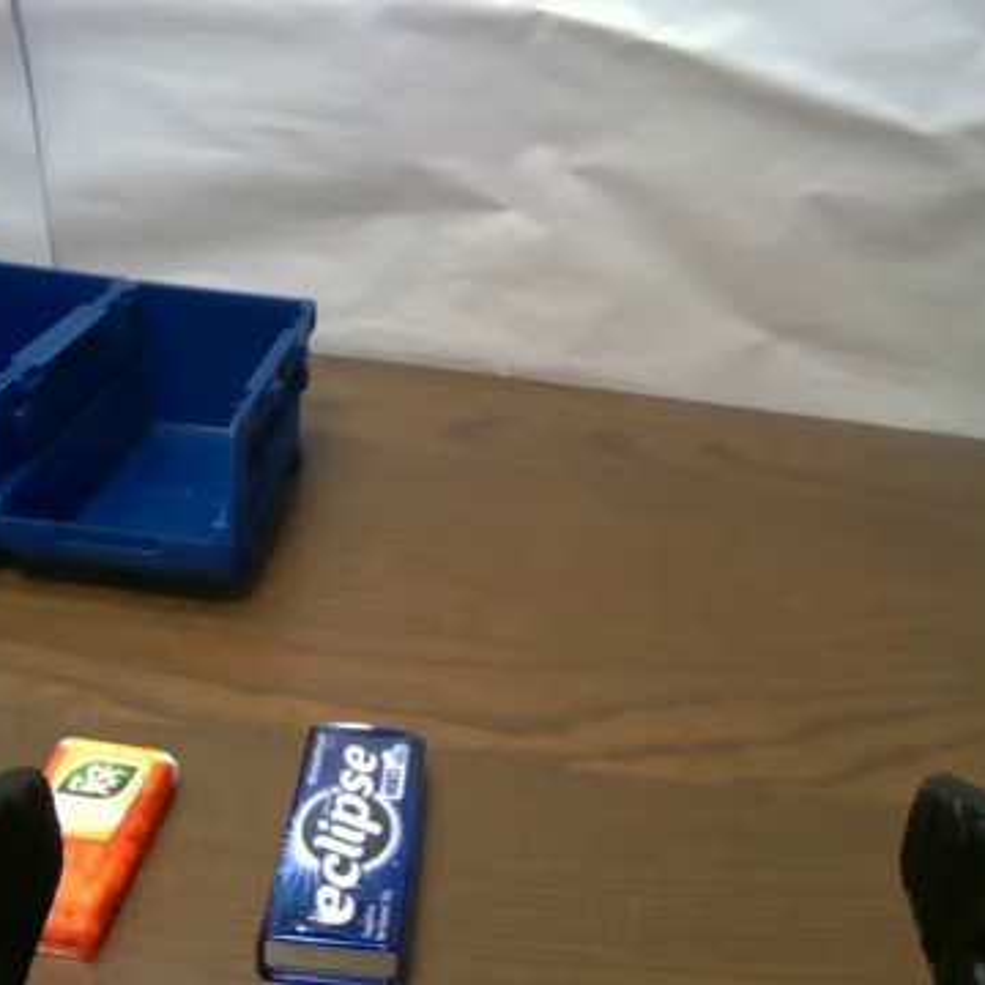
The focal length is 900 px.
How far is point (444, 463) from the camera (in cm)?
50.5
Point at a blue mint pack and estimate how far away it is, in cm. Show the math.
Position in the image: (348, 849)
Edges: (283, 848), (418, 864)
Size in pixels = √((418 - 283)² + (864 - 848)²) = 136 px
Real size ≈ 3.8 cm
Distance = focal length × real size / size in pixels = 900 × 3.8 / 136 = 25.1 cm
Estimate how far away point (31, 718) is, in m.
0.310
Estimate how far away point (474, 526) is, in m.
0.454
